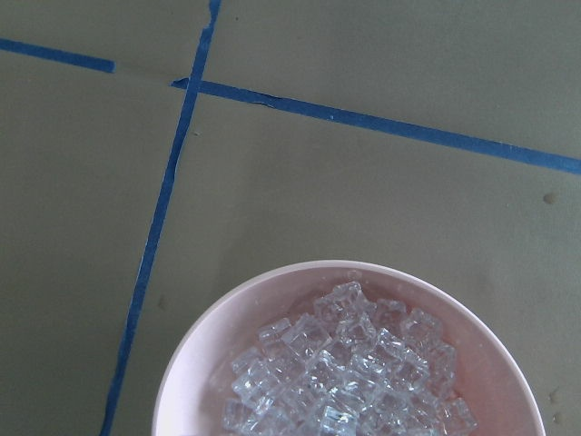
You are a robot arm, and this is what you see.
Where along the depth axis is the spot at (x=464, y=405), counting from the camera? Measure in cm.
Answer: Approx. 26.4 centimeters
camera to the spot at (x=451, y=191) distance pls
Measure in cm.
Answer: Approx. 30.3 centimeters
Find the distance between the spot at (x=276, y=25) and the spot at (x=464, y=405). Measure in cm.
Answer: Approx. 30.0 centimeters
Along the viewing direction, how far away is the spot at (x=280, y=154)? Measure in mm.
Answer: Approx. 323 millimeters
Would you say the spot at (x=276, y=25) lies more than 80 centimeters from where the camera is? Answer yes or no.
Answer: No
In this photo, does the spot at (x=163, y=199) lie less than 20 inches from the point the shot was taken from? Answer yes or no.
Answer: Yes
